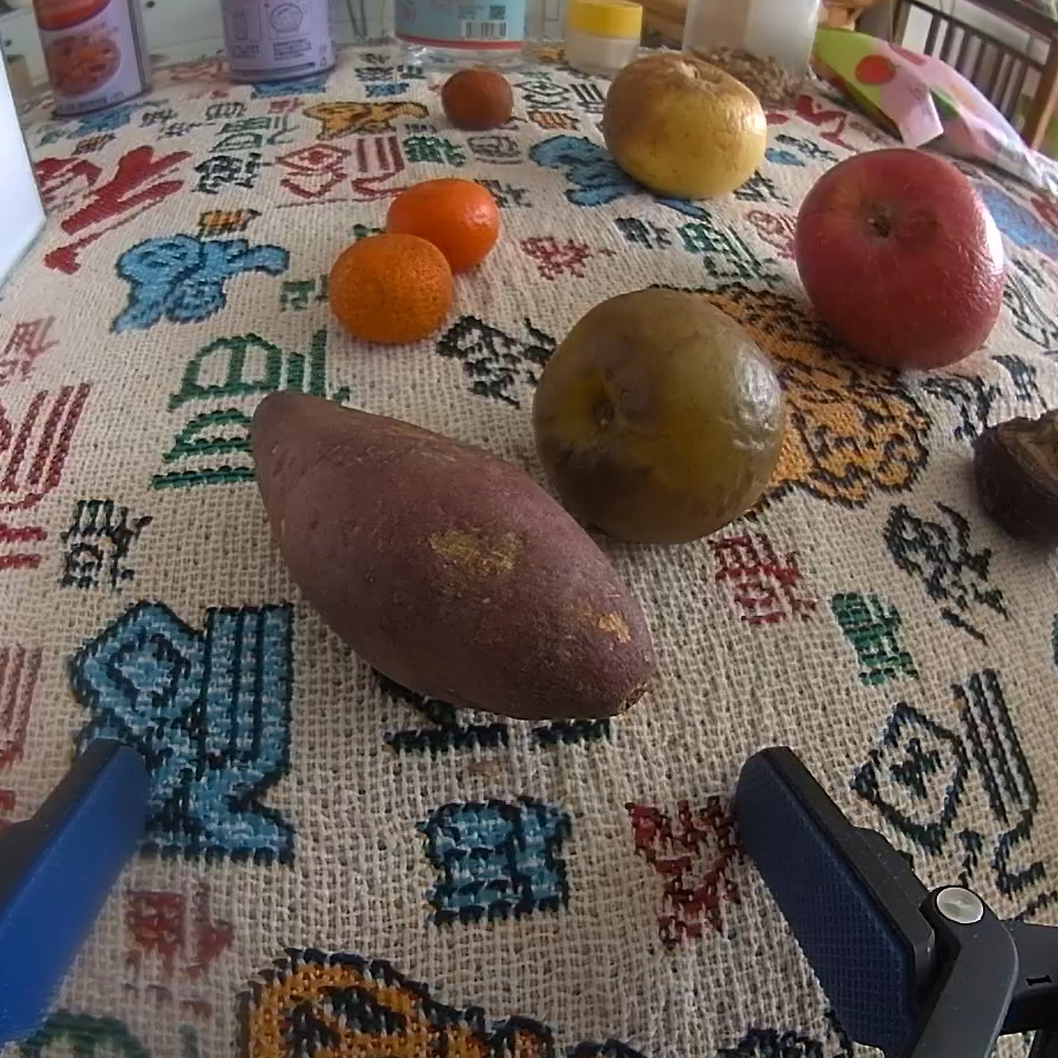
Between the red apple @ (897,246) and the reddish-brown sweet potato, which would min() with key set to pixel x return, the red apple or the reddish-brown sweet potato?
the reddish-brown sweet potato

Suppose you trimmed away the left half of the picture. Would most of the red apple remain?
yes

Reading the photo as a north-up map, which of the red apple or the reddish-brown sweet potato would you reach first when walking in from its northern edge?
the red apple

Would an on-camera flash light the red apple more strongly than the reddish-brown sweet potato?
no

